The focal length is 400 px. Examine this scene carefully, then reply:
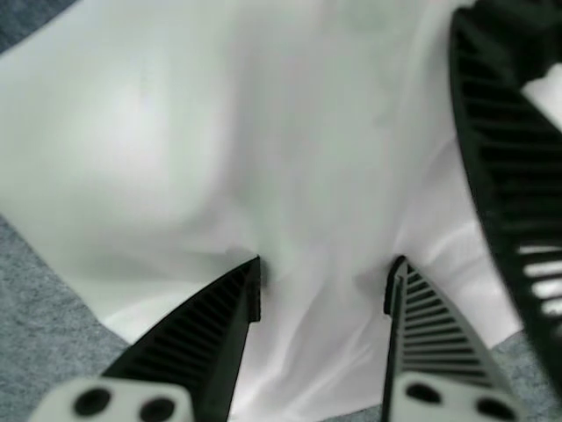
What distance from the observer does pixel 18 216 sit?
0.458ft

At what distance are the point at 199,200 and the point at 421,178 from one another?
0.071m

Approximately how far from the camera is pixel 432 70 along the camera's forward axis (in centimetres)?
11.1

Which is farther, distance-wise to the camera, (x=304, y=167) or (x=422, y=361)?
(x=304, y=167)

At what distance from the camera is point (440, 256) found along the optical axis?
0.138 meters

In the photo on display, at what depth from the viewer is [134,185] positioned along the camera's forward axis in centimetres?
12.9

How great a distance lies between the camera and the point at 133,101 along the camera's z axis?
0.116 metres

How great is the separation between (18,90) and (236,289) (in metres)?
0.085

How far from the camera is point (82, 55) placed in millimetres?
109

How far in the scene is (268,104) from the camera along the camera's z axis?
0.116 m

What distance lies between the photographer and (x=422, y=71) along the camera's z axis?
0.111 m

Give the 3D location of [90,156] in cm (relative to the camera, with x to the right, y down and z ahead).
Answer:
(-5.7, -1.6, 12.4)

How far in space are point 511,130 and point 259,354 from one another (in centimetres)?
11.6

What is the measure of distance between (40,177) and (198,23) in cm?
7.2

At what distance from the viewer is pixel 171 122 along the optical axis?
0.389ft

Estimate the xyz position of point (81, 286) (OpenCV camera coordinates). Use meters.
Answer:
(-0.076, 0.031, 0.157)

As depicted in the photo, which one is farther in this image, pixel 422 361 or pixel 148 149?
pixel 148 149

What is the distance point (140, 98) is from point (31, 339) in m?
0.130

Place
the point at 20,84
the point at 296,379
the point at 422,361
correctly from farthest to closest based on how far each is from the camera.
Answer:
the point at 296,379 → the point at 20,84 → the point at 422,361

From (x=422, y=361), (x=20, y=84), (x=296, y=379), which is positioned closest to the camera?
(x=422, y=361)

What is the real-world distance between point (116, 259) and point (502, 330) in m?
0.146

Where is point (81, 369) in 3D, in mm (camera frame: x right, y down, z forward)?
(-89, 74, 185)

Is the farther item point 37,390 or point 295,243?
point 37,390
